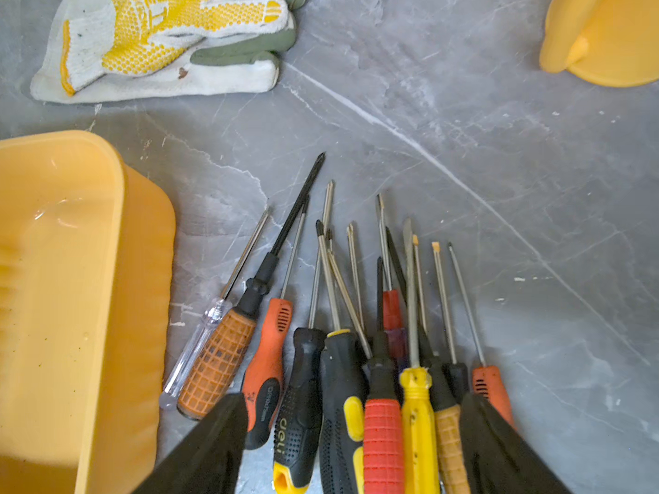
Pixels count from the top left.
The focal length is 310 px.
to point at the yellow watering can how must the gripper move in left right and up down
Answer in a sentence.

Translate 6.4 in to the right and 4.5 in up.

In the wrist cam view, is the glove at (x=131, y=26) up or down from where the gripper points, and by how much? Answer in a sentence.

Move 4.6 in up.

What's the fingertip-to-target distance if the target is the screwdriver at (x=212, y=375)? Answer in a sentence.

Distance is 5.3 in.

Give the lateral move that would center the gripper on the glove at (x=131, y=26). Tell me briefly.

7.6 in to the left, approximately.

Forward distance along the gripper's pointing direction, fingertips to the glove at (x=131, y=26)? Tell me briefly.

Roughly 10.4 in.

